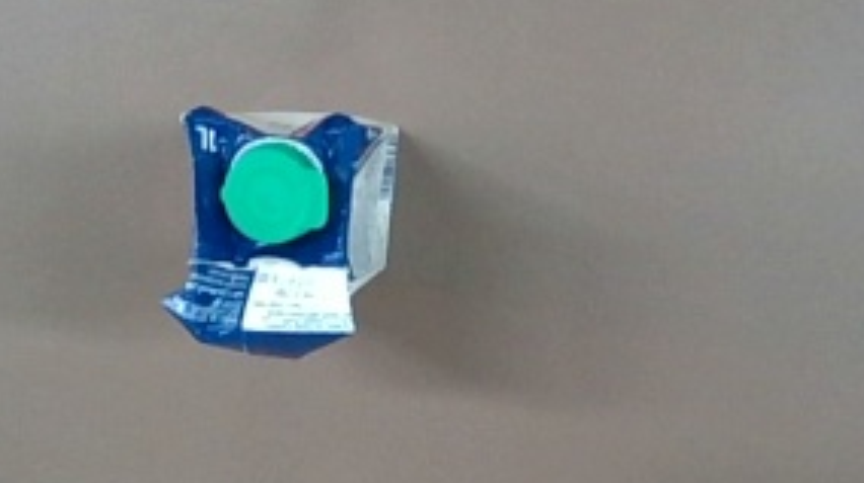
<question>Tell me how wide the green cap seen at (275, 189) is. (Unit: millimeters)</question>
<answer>33</answer>
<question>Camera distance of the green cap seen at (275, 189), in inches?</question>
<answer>14.8</answer>
